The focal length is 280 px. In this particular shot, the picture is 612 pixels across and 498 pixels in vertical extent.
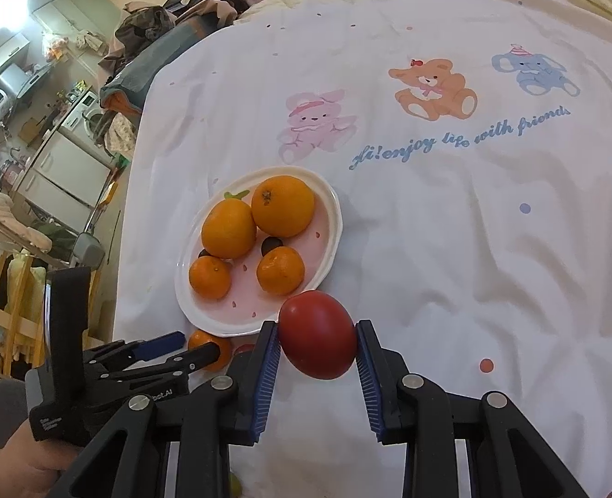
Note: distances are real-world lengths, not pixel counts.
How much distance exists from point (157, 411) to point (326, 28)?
66.9 cm

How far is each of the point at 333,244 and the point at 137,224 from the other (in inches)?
12.90

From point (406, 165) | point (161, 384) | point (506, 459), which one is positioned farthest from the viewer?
point (406, 165)

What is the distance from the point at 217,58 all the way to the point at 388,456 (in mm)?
786

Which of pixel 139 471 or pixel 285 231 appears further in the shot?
pixel 285 231

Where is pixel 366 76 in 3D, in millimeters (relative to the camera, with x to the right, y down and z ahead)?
(85, -249, 349)

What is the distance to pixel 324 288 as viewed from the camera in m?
0.241

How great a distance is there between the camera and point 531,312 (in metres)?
0.152

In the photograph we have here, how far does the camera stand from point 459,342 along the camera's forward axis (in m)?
0.171

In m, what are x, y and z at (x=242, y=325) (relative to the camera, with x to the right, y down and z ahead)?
(-0.057, 0.067, 0.243)

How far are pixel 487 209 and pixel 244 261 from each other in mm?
245

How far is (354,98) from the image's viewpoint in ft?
1.113

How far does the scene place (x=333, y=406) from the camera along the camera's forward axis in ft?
0.617

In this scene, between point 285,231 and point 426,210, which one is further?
point 285,231

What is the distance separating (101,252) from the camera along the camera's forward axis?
1.556 metres

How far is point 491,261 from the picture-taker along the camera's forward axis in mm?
184

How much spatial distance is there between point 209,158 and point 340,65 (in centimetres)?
25.8

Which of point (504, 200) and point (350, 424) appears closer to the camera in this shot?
point (350, 424)

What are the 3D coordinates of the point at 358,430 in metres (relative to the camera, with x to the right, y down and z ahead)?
(0.036, 0.127, 0.167)

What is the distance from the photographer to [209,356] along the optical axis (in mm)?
221

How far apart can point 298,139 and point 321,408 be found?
30.8cm

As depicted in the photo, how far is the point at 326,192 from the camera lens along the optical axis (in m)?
0.273

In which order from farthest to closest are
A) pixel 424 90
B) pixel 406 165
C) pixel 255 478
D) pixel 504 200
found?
pixel 424 90 → pixel 406 165 → pixel 504 200 → pixel 255 478
